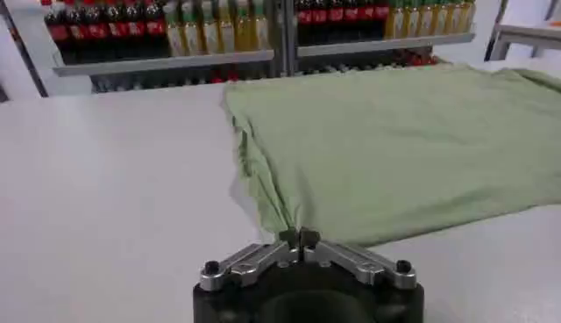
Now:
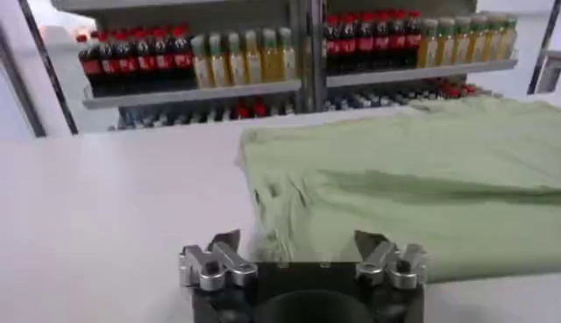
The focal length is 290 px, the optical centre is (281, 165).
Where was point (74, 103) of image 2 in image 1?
[44, 70]
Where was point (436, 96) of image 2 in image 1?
[403, 66]
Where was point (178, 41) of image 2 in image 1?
[150, 7]
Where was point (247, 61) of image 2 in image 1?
[221, 30]
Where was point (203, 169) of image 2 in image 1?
[179, 124]
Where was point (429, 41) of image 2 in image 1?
[396, 13]
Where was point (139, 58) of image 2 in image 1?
[110, 24]
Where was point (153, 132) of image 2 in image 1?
[131, 94]
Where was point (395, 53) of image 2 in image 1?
[364, 24]
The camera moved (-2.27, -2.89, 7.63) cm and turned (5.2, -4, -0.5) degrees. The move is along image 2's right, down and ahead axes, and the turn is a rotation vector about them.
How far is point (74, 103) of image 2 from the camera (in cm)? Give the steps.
Same point in image 1: (44, 70)
Lens distortion: small
Without the rotation = (44, 70) rotated by (-5.2, 4, 0.5) degrees = (82, 101)
Parallax in x = 82 - 74 = 8 px, too small to triangulate
Depth ~ 166.7 cm
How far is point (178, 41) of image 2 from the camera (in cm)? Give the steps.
Same point in image 1: (150, 7)
Lens distortion: small
Without the rotation = (150, 7) rotated by (-5.2, 4, 0.5) degrees = (180, 42)
Parallax in x = 180 - 178 = 2 px, too small to triangulate
Depth ~ 114.6 cm
